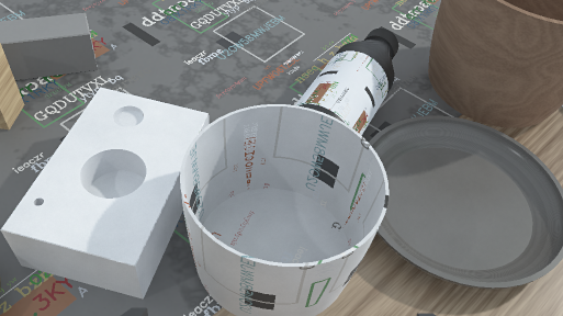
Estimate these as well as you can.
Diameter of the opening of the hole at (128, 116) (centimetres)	2.1
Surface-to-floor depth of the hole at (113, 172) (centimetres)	2.2
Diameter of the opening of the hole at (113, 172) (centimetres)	4.1
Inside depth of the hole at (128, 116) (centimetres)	0.4
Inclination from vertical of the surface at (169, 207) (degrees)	1
